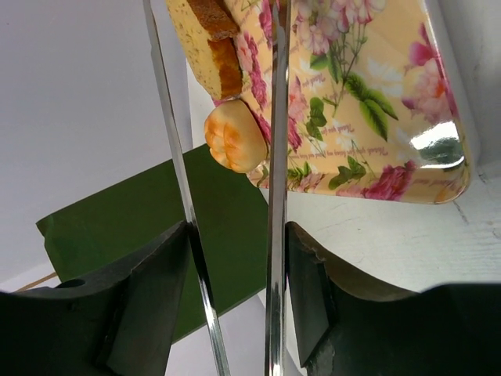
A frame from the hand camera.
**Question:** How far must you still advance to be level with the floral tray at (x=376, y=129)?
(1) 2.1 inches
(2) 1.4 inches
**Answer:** (1)

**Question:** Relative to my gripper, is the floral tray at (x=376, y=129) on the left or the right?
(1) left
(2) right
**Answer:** (2)

